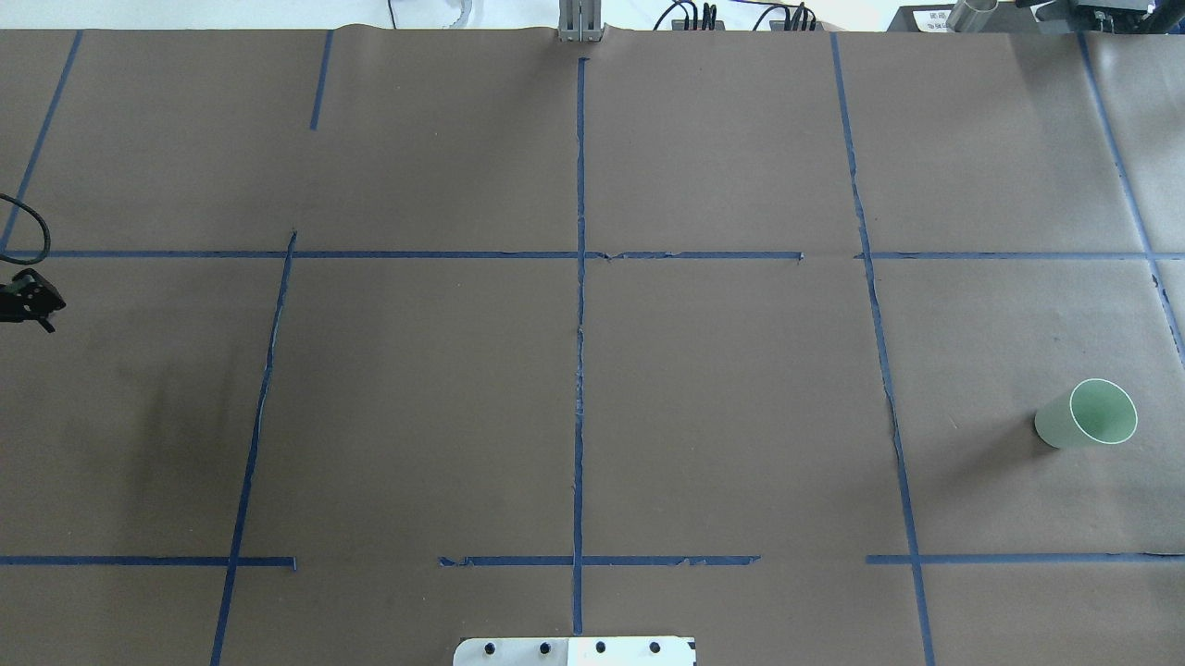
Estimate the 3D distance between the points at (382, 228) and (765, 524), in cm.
64.7
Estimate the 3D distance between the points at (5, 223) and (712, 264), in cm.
99.1
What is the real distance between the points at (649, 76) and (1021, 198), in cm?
58.0
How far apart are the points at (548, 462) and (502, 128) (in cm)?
51.0
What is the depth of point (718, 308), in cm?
86.8
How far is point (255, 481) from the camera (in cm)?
78.6
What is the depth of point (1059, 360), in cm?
84.8
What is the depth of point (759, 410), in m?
0.822
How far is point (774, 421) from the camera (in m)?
0.819
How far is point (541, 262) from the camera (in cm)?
89.4
